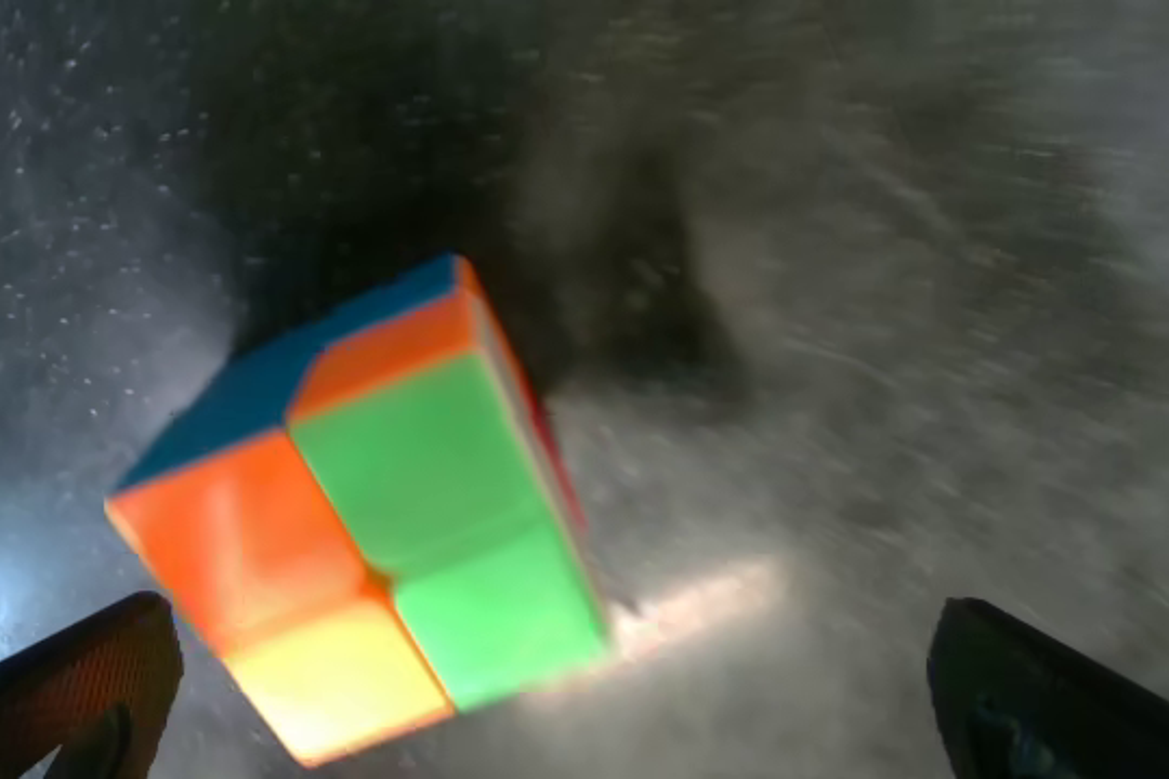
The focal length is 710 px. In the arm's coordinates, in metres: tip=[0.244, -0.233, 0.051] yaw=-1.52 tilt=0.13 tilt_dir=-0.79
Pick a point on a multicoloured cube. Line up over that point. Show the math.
Multicoloured cube: at (343, 511)
Spot straight below the gripper: (518, 613)
Gap right in the image ≈ -0.023 m
Gap up in the image ≈ 0.017 m
Image right, in the arm's axes = (cos(yaw), sin(yaw)) = (cos(-1.52), sin(-1.52)) = (0.051, -0.999)
Image up, in the arm's axes = (-sin(yaw), cos(yaw)) = (0.999, 0.051)
Move = gap right · image right + gap up · image up = -0.023 · (0.051, -0.999) + 0.017 · (0.999, 0.051) = (0.016, 0.024) m
New position = tip + move = (0.244, -0.233) + (0.016, 0.024) = (0.260, -0.209) m
Distance to move = √(0.016² + 0.024²) = 0.029 m
Lined up before the move (within 0.02 m)? 0.029 ≥ 0.02, so no
